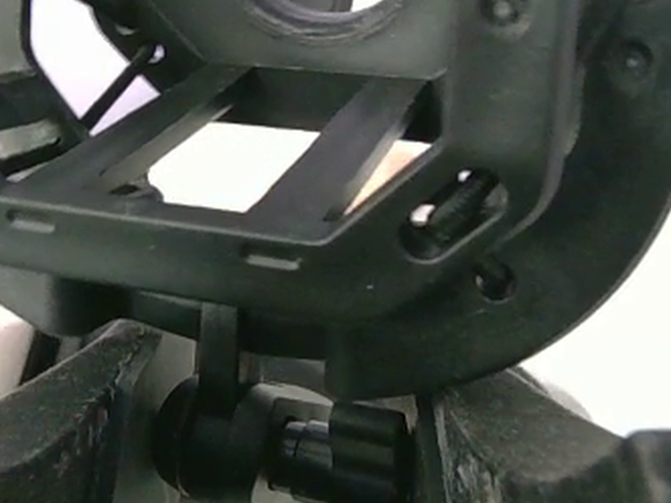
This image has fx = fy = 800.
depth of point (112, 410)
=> about 9.0 cm
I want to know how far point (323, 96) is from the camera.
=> about 12.2 cm
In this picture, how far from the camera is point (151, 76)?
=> about 12.6 cm
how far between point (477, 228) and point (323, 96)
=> about 5.3 cm
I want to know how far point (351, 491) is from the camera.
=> about 10.6 cm
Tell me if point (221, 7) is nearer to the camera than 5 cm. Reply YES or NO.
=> NO
